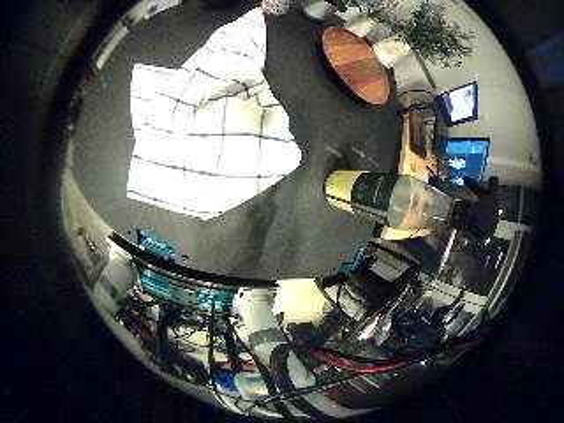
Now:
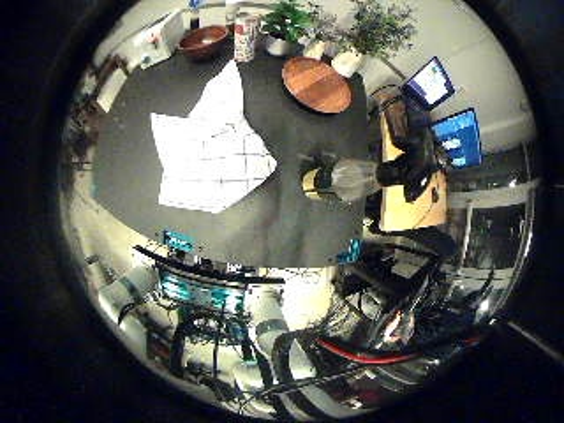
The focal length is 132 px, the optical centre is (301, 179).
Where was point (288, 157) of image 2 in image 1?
[314, 148]
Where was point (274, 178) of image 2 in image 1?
[293, 175]
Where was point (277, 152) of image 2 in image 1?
[303, 139]
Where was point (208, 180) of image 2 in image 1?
[198, 169]
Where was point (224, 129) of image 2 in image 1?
[232, 90]
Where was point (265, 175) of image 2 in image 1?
[284, 171]
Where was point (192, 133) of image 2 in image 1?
[184, 91]
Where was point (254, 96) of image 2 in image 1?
[281, 57]
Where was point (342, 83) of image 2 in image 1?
[383, 73]
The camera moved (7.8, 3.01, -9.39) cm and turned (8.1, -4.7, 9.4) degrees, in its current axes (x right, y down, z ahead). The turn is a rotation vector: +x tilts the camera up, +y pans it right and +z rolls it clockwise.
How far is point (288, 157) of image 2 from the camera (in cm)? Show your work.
In image 1: (314, 148)
Lens distortion: small
Corrected for the turn = (314, 148) rotated by (-8.1, 4.7, -9.4) degrees = (321, 164)
Parallax in x = 321 - 288 = 33 px
Pixels from centre = 321 - 301 = 20 px
Depth = (focal length * move right - pixels from centre * move ahead) / parallax = (132 * 7.8 - 20 * (-9.39)) / 33 = (1029.6 - (-187.8)) / 33 = 1217.4 / 33 = 36.9 cm
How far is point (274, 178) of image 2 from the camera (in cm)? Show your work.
In image 1: (293, 175)
Lens distortion: small
Corrected for the turn = (293, 175) rotated by (-8.1, 4.7, -9.4) degrees = (305, 194)
Parallax in x = 305 - 274 = 31 px
Pixels from centre = 305 - 301 = 4 px
Depth = (focal length * move right - pixels from centre * move ahead) / parallax = (132 * 7.8 - 4 * (-9.39)) / 31 = (1029.6 - (-37.56)) / 31 = 1067.16 / 31 = 34.4 cm
